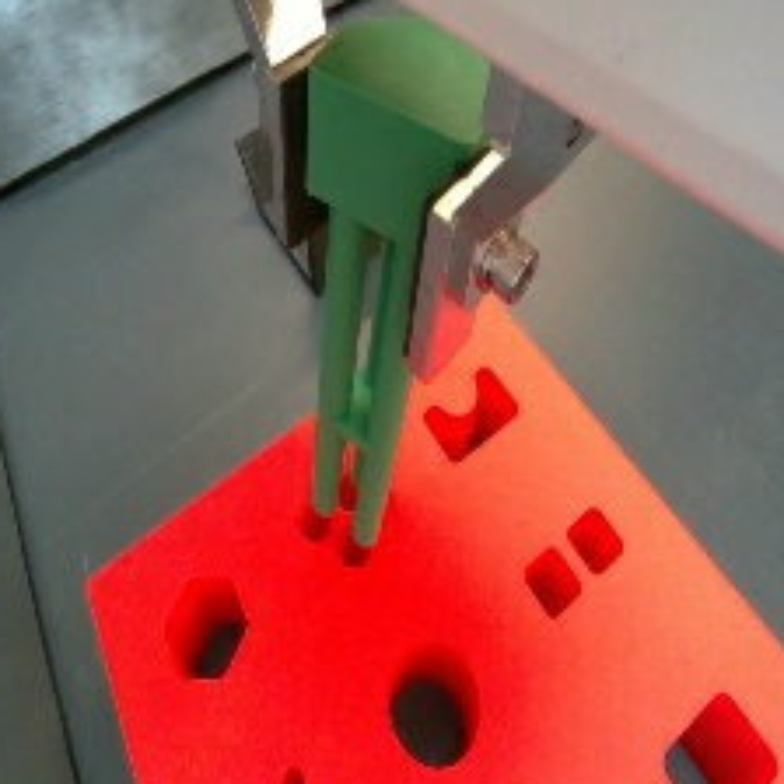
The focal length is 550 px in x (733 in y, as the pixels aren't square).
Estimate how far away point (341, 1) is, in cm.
53.2
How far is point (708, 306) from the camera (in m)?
0.346
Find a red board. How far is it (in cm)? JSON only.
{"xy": [526, 568], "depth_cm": 23.3}
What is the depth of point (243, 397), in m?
0.343
